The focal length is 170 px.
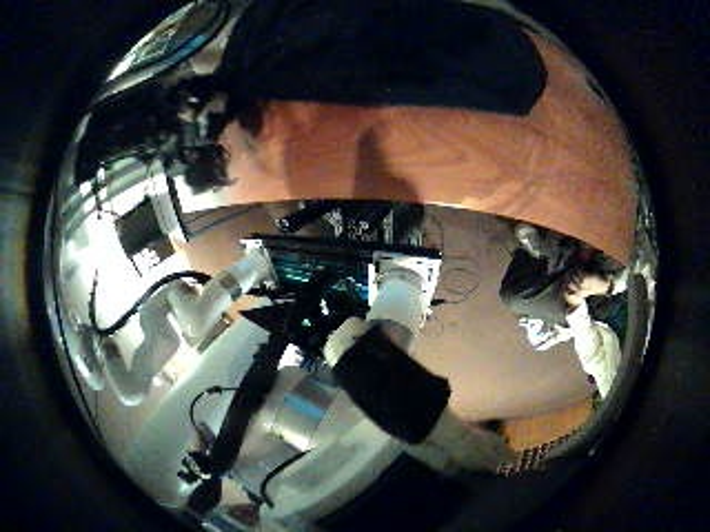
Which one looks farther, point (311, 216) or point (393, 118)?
point (311, 216)

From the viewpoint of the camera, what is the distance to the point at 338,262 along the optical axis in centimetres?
39.7

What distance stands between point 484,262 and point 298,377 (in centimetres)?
116.8

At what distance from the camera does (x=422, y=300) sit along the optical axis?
31.7cm

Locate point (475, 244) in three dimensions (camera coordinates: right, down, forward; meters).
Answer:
(0.763, -0.101, 0.861)

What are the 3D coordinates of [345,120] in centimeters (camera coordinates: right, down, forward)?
(-0.6, -19.2, 18.5)

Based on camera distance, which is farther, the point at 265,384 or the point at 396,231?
the point at 396,231

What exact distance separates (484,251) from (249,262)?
120.1cm

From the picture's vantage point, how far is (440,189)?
0.186 meters

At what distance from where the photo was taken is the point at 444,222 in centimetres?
88.8

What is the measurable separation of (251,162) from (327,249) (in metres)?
0.254

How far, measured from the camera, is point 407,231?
2.227 feet

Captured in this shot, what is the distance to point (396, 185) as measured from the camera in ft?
0.681

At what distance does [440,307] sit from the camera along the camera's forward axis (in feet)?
3.891

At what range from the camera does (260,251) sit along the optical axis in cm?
49.5

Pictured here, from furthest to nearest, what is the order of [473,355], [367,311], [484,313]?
[473,355]
[484,313]
[367,311]

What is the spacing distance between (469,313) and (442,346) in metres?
0.515

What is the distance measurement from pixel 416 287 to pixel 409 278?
21mm

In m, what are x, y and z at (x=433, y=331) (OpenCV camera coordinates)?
(0.754, 0.624, 1.336)

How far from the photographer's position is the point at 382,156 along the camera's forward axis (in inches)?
7.65

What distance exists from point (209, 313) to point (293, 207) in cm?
106.6

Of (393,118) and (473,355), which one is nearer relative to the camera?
(393,118)

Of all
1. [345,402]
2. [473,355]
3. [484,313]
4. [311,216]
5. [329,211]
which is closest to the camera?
[345,402]
